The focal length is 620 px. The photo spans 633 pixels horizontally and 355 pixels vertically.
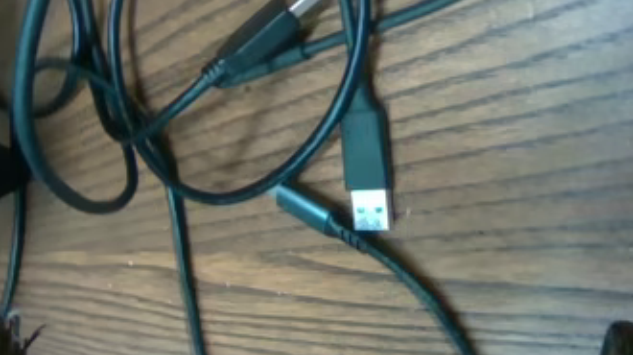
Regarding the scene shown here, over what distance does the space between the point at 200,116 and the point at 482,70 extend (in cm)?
11.0

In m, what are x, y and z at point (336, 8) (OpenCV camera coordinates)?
(0.007, -0.054, 0.195)

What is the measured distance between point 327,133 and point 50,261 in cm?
17.9

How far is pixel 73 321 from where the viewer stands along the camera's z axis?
0.991 ft

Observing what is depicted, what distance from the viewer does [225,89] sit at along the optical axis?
22.4 cm

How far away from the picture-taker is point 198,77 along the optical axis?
212mm

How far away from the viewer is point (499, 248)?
181 mm

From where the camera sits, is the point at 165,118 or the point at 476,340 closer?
the point at 476,340

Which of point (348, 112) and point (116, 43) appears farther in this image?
point (116, 43)

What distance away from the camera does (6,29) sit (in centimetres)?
29.6

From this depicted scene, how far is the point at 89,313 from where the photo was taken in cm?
29.4

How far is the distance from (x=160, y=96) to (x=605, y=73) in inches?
6.41

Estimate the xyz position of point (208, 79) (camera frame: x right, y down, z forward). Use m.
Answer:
(-0.037, -0.033, 0.209)

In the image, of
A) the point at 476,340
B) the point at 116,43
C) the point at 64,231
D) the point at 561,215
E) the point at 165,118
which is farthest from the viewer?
the point at 64,231

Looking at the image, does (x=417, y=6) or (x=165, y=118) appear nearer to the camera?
(x=417, y=6)

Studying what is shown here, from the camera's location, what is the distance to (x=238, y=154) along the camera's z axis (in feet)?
0.748

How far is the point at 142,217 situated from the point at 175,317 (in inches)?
1.70

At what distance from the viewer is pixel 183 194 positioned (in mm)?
237

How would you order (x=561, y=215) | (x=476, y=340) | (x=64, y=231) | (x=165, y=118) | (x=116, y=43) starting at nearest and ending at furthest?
1. (x=561, y=215)
2. (x=476, y=340)
3. (x=165, y=118)
4. (x=116, y=43)
5. (x=64, y=231)

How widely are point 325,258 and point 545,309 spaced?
2.86 inches

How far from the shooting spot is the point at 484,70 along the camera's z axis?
0.173 meters

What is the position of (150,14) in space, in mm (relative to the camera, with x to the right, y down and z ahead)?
(-65, -65, 241)

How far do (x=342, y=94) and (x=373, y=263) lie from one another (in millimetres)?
56
